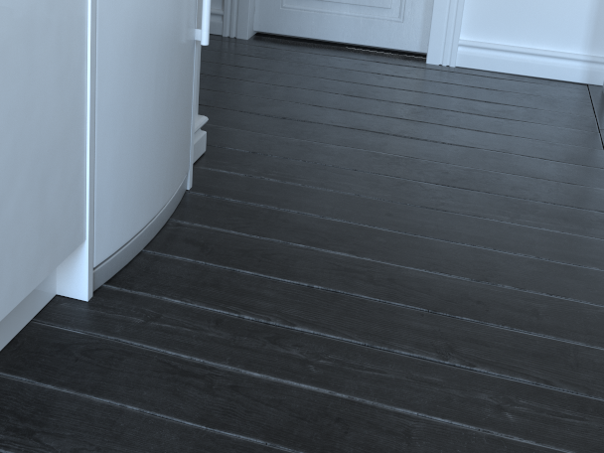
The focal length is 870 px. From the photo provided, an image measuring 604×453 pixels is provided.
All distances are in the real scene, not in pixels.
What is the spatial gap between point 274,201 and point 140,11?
76 centimetres

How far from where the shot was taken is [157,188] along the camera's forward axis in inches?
81.0

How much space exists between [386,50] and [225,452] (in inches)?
109

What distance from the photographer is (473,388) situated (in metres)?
1.72

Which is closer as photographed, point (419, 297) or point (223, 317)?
point (223, 317)

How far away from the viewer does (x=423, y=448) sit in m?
1.56

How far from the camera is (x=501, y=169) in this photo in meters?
2.71

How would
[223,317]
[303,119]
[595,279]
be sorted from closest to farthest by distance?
[223,317], [595,279], [303,119]

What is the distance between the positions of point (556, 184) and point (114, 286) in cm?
138

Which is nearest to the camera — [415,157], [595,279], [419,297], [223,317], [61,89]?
[61,89]

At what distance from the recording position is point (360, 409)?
5.36 ft

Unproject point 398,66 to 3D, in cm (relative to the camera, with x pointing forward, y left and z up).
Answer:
(366, -41, 67)

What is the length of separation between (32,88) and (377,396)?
0.82 meters

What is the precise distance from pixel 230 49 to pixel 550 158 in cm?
149

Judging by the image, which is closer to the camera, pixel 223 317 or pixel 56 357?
pixel 56 357

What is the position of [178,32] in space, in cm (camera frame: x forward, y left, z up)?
(200, 29, 45)

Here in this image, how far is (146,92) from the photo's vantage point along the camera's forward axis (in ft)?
6.15

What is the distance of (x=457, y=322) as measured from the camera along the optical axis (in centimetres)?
192

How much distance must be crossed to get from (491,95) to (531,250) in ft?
4.16

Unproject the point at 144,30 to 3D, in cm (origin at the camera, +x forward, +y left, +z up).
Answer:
(179, 33, 41)

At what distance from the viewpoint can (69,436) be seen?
149 cm

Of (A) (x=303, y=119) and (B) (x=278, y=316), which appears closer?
(B) (x=278, y=316)

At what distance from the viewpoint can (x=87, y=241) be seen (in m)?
1.79
